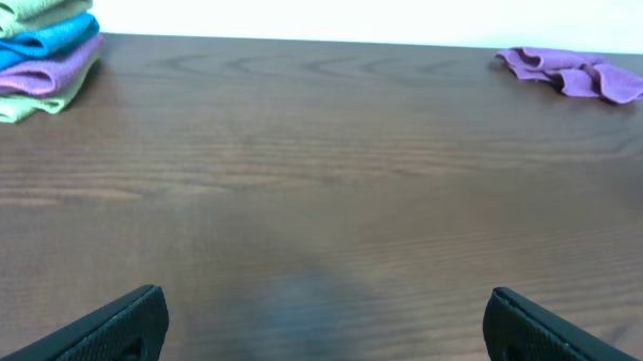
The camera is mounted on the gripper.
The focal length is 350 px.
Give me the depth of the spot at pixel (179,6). 531 millimeters
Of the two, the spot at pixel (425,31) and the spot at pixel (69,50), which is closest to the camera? the spot at pixel (69,50)
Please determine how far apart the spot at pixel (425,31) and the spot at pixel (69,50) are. 569 millimeters
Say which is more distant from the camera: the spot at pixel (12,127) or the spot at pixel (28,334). the spot at pixel (12,127)
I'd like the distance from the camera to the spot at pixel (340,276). 263 millimeters
